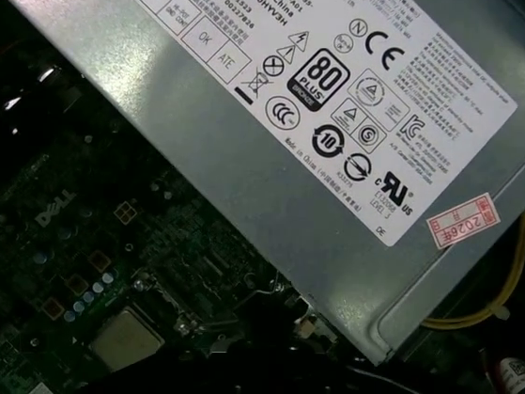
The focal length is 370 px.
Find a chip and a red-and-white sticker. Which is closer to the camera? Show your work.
Chip: at (124, 342), depth ≈ 20.8 cm
Red-and-white sticker: at (475, 215), depth ≈ 7.9 cm
Compare the depths: 7.9 < 20.8
Answer: red-and-white sticker
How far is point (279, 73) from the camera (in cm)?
7.8
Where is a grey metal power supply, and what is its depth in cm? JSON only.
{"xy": [375, 290], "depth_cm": 7.7}
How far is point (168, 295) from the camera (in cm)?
21.4
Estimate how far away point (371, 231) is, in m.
0.078
